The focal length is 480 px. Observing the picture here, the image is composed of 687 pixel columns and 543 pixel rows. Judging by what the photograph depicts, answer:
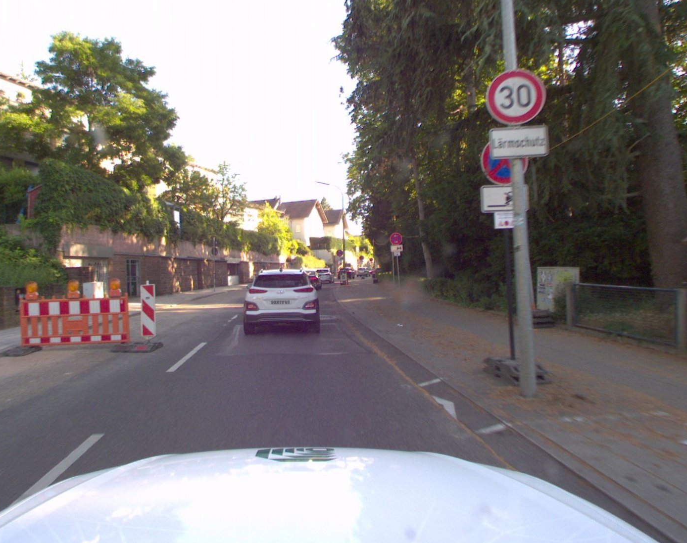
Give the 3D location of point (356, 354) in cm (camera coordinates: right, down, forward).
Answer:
(16, 143, 851)

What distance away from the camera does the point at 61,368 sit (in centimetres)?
736

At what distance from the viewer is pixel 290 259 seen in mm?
70529

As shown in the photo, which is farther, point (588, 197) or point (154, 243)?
point (154, 243)

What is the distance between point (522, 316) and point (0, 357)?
10619 mm

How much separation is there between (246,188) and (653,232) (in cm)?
4372

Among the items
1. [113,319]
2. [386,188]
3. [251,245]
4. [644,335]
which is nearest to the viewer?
[644,335]

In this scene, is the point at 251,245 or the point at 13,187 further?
the point at 251,245

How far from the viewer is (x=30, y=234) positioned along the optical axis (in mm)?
18904

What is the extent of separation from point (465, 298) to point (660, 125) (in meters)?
6.65

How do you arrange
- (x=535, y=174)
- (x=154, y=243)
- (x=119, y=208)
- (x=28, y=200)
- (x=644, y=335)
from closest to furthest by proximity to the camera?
(x=644, y=335) → (x=535, y=174) → (x=28, y=200) → (x=119, y=208) → (x=154, y=243)

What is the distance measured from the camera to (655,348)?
7.75 metres

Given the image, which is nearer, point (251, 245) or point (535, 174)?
point (535, 174)

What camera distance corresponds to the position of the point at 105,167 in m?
37.4

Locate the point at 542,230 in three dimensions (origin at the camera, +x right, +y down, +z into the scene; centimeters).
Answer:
(482, -100, 1259)

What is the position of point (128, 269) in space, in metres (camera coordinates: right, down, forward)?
(-12.88, -0.15, 27.20)

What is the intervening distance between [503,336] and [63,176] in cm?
1889

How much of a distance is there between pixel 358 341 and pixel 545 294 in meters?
4.28

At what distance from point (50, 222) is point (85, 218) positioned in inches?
86.1

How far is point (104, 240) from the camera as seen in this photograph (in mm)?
22343

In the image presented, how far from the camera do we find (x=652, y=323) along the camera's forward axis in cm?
791

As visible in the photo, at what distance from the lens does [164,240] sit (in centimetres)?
2959

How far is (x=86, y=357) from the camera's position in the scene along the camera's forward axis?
836 cm
